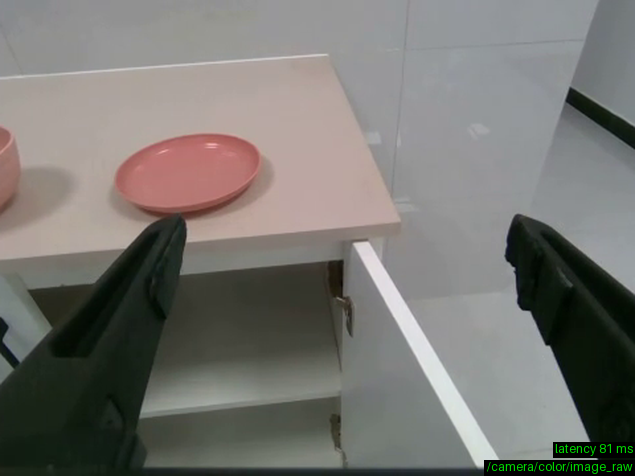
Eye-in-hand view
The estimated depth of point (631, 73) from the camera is 1.84 metres.
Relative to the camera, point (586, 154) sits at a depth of 1.85 metres.
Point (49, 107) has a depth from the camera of 0.72 metres.
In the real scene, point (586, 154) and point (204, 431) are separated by 1.86 metres, point to point.
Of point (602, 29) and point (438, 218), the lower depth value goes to point (438, 218).
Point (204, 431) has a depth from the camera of 0.91 metres.
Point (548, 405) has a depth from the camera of 1.05 metres.
